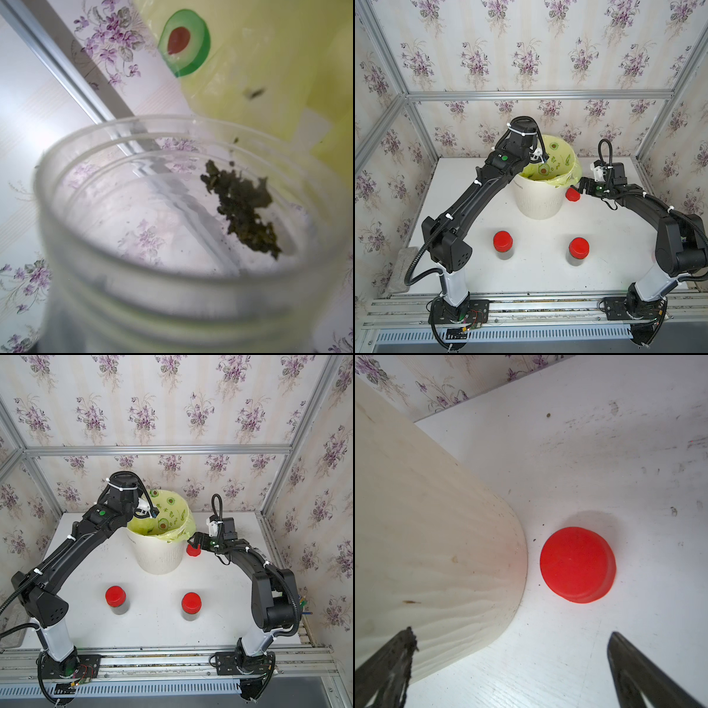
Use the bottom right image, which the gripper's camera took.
Work out how far the gripper fingertips are from the round red lid at (578, 564). (in millimetres) 111 mm
